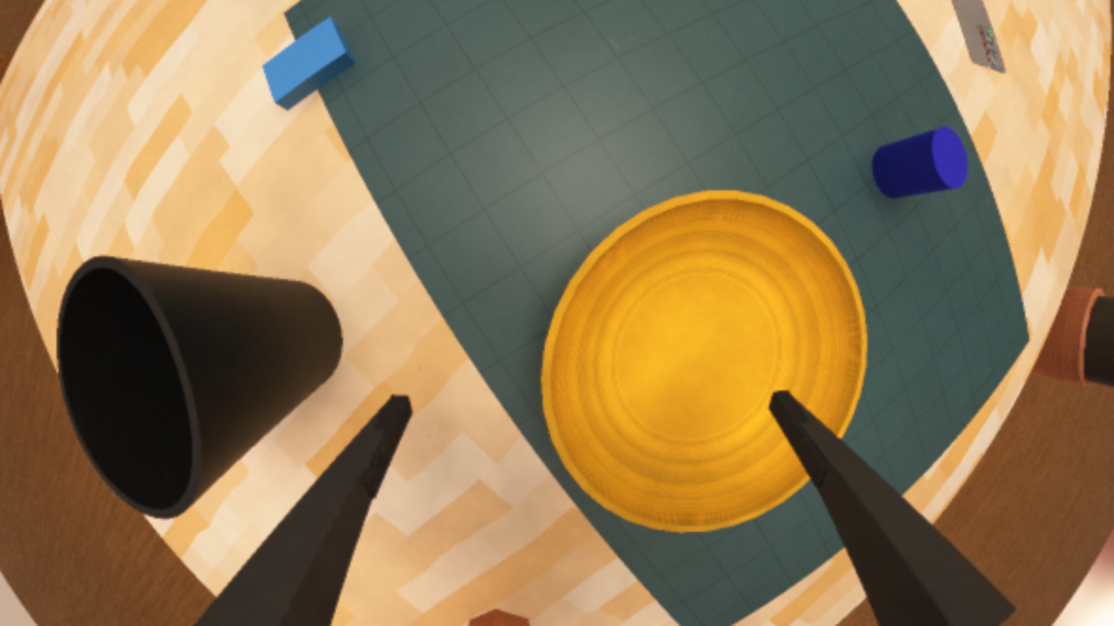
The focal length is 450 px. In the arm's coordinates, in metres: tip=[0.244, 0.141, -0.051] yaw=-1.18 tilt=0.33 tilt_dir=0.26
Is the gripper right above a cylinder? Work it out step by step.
Cylinder: pixel (920, 164)
Where the gripper would land: (581, 369)
Gap right in the picture ≈ 0.153 m
Gap up in the picture ≈ 0.087 m
Picture right, in the arm's axes = (cos(yaw), sin(yaw)) = (cos(-1.18), sin(-1.18)) = (0.381, -0.925)
Picture up, in the arm's axes = (-sin(yaw), cos(yaw)) = (0.925, 0.381)
Move = gap right × picture right + gap up × picture up = 0.153 × (0.381, -0.925) + 0.087 × (0.925, 0.381) = (0.139, -0.108) m
Target = tip + move = (0.244, 0.141) + (0.139, -0.108) = (0.383, 0.033) m
Distance to move = √(0.139² + (-0.108)²) = 0.176 m
Lined up (within 0.02 m)? 0.176 ≥ 0.02, so no
